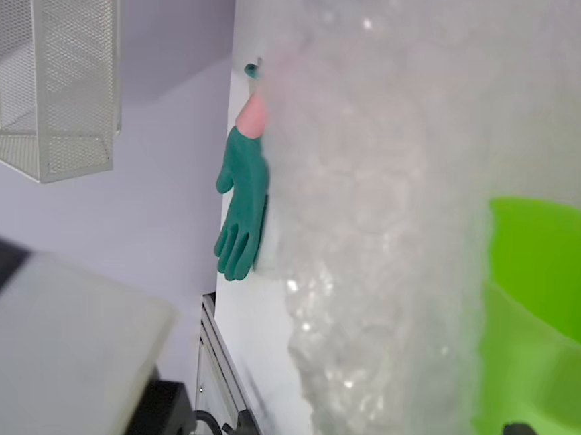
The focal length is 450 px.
depth of the point at (11, 211): 595 mm
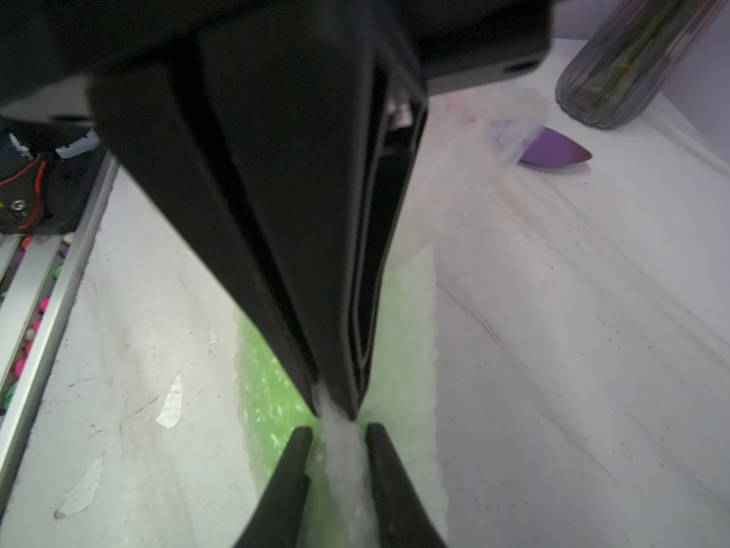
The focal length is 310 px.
depth of the point at (110, 251): 224 mm
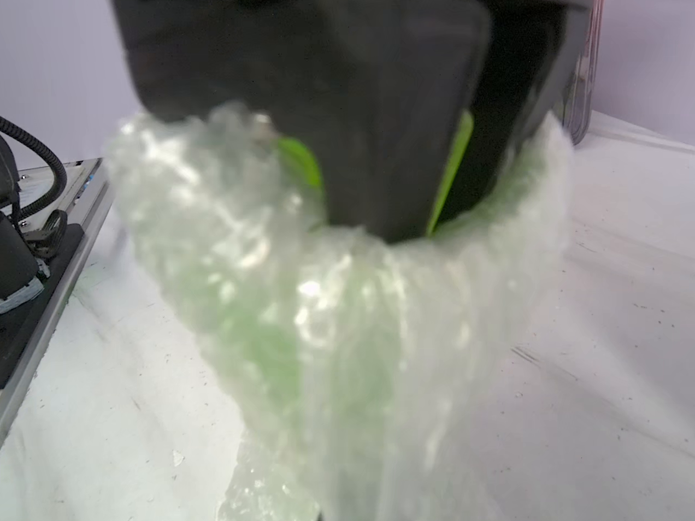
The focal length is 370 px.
depth of the point at (93, 274): 343 mm
